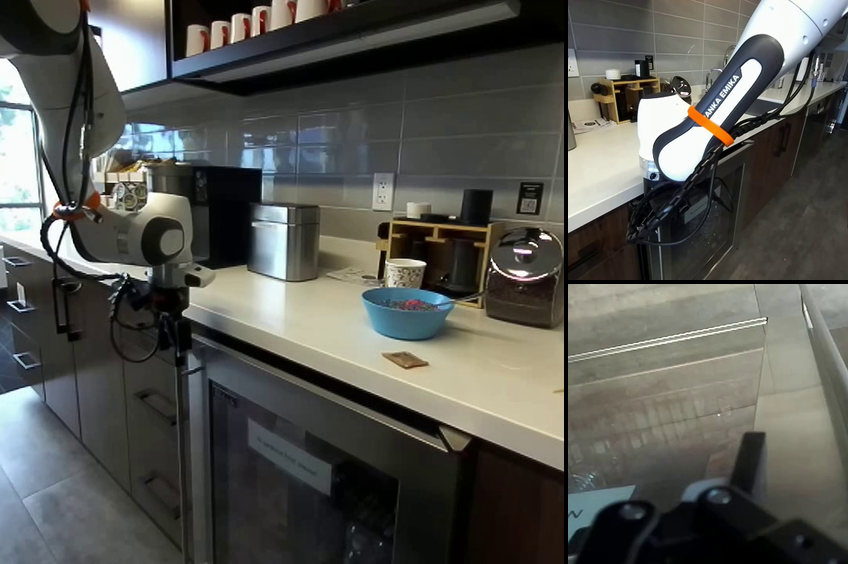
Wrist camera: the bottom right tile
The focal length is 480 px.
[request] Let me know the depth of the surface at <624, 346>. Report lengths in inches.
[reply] 30.5 inches
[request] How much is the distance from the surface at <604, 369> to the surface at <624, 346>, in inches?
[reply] 2.0 inches
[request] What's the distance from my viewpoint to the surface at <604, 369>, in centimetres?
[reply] 79.4 centimetres
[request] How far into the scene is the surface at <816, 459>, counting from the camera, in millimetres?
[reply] 268 millimetres
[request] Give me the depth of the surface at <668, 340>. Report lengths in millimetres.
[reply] 762 millimetres
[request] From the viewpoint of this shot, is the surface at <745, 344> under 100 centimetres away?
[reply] Yes
